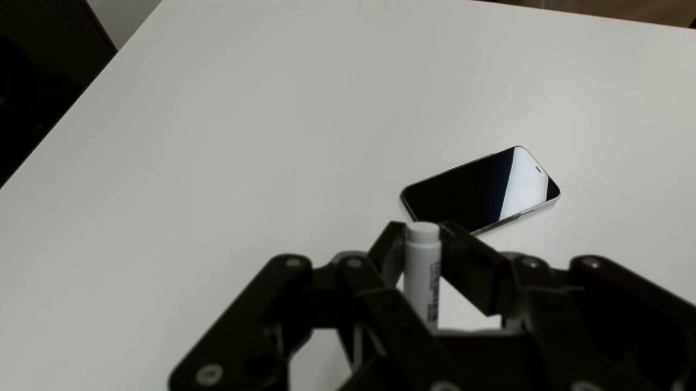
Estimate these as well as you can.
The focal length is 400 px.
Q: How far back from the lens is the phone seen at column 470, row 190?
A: 40.5 cm
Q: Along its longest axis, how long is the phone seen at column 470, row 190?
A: 14.8 cm
